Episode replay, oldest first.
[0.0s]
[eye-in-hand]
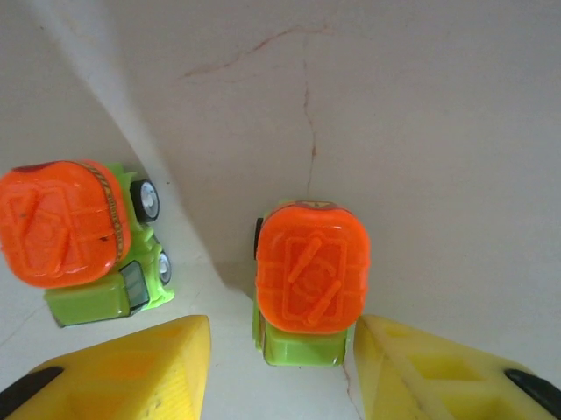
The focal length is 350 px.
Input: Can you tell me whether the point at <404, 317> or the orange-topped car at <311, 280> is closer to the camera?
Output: The orange-topped car at <311, 280>.
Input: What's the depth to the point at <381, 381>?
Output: 72 mm.
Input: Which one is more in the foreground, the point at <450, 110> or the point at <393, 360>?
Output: The point at <393, 360>.
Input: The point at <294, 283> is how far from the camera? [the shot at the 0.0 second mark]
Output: 73 mm.
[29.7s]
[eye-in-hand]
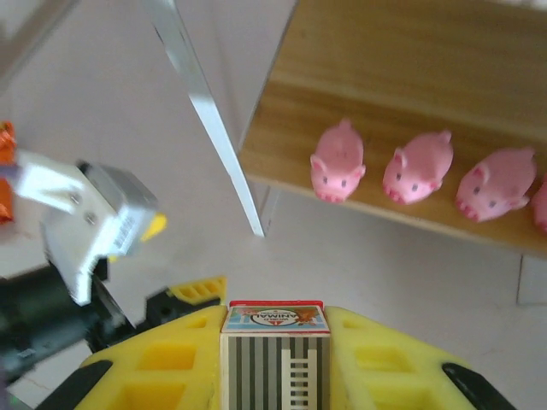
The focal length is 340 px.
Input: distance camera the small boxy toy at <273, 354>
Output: 72 mm.
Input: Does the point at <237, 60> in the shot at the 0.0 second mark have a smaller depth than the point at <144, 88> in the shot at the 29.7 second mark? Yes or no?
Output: Yes.
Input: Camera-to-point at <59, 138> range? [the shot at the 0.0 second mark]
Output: 107 mm.
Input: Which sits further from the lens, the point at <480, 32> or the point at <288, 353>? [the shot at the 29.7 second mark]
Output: The point at <480, 32>.
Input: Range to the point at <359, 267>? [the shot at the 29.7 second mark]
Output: 363 mm.
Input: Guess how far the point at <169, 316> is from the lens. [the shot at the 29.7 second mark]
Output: 207 mm.
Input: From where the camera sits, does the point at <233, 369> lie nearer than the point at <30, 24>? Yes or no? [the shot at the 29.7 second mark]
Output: Yes.
